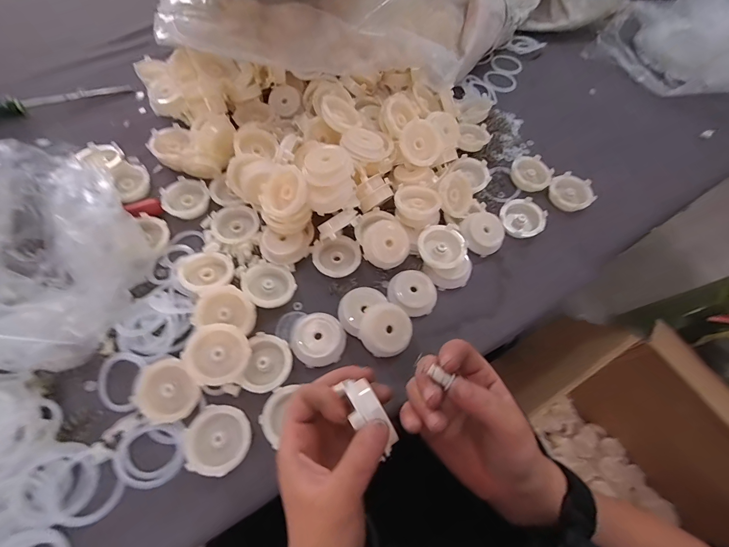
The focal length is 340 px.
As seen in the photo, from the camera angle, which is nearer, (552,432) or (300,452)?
(300,452)

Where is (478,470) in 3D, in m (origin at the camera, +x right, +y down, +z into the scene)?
(0.078, 0.135, 0.232)

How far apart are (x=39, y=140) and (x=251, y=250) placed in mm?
352

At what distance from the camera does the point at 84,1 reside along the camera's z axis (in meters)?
0.625

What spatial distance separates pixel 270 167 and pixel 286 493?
0.302m

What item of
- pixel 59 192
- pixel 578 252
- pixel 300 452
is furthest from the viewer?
pixel 578 252

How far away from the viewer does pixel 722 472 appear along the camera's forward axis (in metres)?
0.714

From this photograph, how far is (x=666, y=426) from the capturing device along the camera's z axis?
0.786m

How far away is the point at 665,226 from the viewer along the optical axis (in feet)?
4.781

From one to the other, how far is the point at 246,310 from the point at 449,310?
0.712 feet

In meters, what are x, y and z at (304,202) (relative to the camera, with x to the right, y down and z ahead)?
(-0.063, -0.074, 0.355)

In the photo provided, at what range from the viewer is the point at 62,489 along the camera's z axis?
0.279m

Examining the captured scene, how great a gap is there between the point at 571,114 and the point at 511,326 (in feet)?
2.017

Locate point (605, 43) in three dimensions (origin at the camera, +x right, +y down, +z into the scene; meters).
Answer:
(0.443, -0.423, 0.621)

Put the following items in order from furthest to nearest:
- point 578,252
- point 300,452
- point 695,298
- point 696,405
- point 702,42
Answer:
1. point 695,298
2. point 696,405
3. point 702,42
4. point 578,252
5. point 300,452

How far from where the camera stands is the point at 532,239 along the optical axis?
0.426m

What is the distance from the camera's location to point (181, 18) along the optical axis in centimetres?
39.0

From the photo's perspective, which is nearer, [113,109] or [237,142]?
[237,142]

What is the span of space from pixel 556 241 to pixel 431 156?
19.4 centimetres

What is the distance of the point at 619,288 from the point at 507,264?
1.587 meters

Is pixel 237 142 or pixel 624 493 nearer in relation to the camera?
pixel 237 142

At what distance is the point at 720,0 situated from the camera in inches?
20.58

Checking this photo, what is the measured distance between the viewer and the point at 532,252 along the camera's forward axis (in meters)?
0.426
